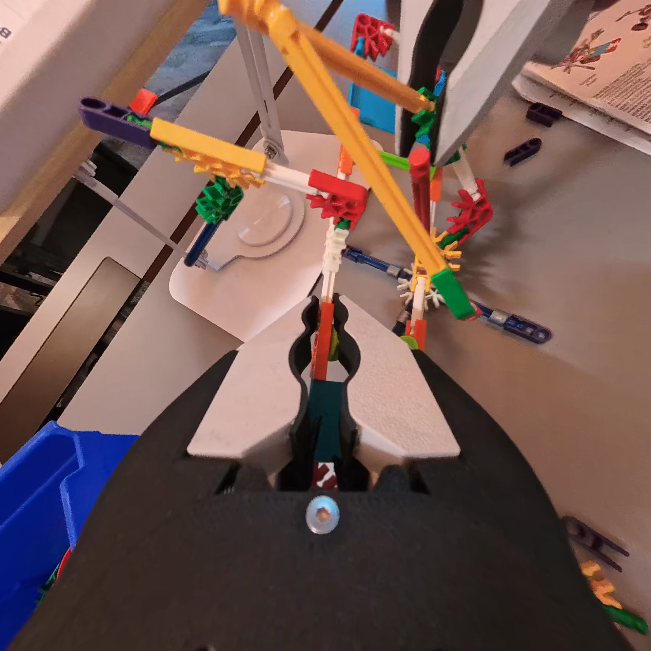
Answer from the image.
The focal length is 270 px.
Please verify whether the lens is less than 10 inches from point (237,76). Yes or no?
No
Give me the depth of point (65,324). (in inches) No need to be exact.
14 inches
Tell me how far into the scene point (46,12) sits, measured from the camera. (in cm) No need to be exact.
9 centimeters
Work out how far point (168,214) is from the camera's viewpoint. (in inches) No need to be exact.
14 inches
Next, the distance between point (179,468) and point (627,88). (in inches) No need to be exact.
13 inches
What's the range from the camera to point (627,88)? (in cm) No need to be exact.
18 centimeters
